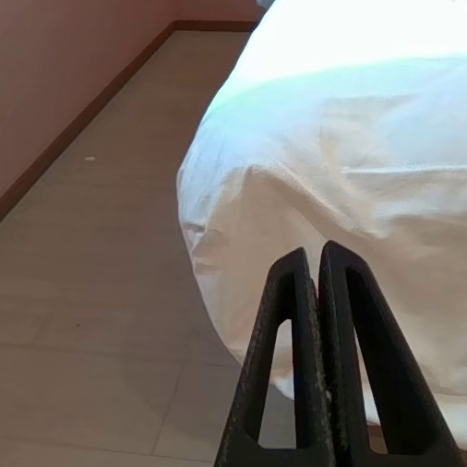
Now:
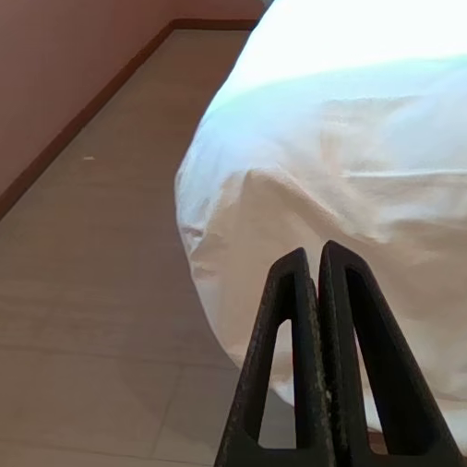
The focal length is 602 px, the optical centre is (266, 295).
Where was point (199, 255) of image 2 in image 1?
[201, 251]
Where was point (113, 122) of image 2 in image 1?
[114, 122]
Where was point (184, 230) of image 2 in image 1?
[185, 226]
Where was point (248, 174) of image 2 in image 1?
[249, 171]
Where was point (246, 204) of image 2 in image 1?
[247, 200]
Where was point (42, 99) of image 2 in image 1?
[44, 99]
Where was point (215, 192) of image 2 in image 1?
[216, 188]
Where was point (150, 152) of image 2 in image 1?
[151, 152]
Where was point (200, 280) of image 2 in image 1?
[202, 275]
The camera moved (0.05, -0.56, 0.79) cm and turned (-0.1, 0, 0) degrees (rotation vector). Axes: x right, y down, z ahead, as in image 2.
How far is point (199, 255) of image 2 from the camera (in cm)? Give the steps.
Same point in image 1: (201, 251)
Lens distortion: small
Without the rotation = (201, 251) rotated by (0.1, 0, 0) degrees = (201, 250)
Shift in y = 250 − 255 = -5 px, too small to triangulate
Depth ≈ 50.4 cm
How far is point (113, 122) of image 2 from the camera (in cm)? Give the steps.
Same point in image 1: (114, 122)
Lens distortion: small
Without the rotation = (114, 122) rotated by (0.1, 0, 0) degrees = (114, 121)
Shift in x = 114 − 113 = 1 px, too small to triangulate
Depth ≈ 167.5 cm
